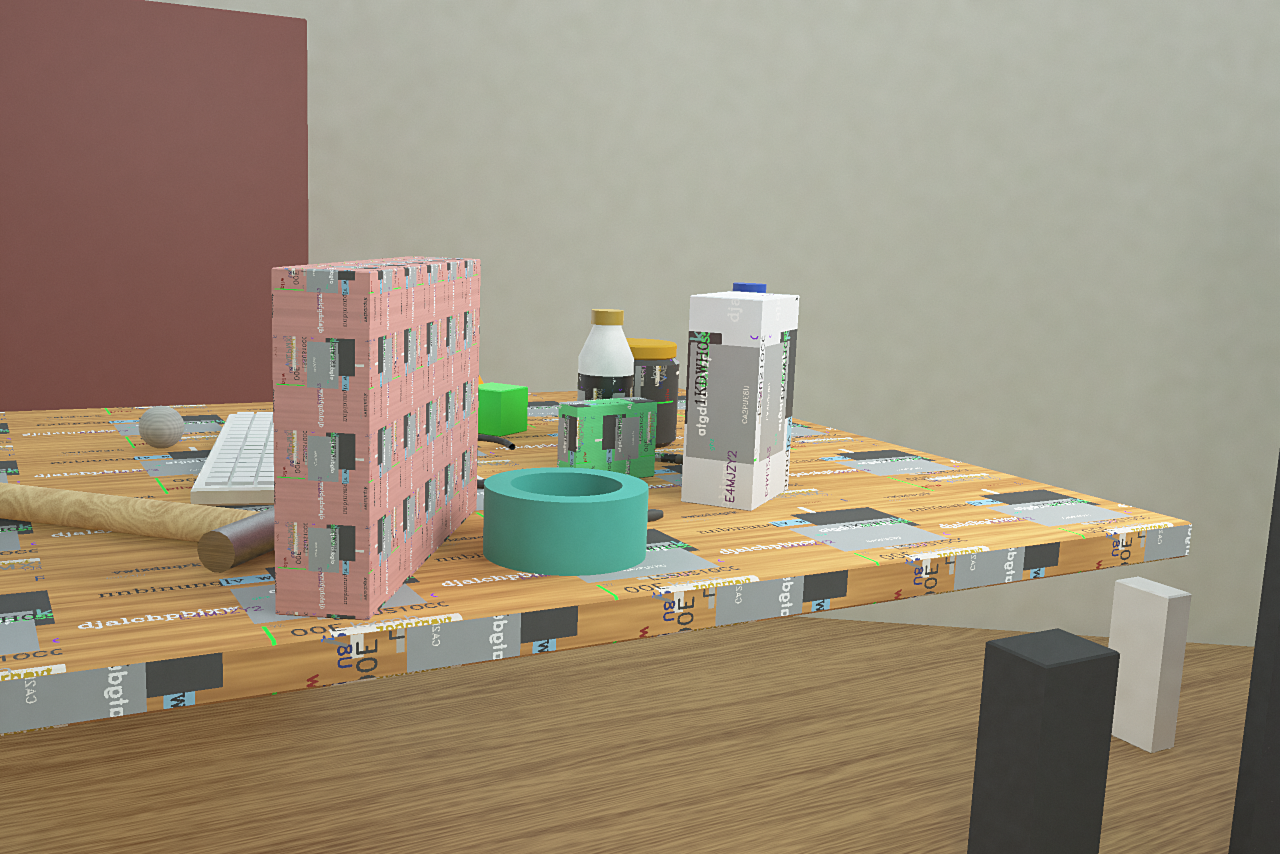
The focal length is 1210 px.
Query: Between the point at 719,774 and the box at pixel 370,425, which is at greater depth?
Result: The more distant is the point at 719,774.
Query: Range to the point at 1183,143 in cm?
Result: It's roughly 323 centimetres from the lens.
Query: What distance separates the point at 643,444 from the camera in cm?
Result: 108 centimetres from the camera.
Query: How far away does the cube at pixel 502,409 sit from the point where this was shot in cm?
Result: 125 centimetres, roughly.
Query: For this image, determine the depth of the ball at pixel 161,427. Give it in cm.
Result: It's about 111 centimetres away.
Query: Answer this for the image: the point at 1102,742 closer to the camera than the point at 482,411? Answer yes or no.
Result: no
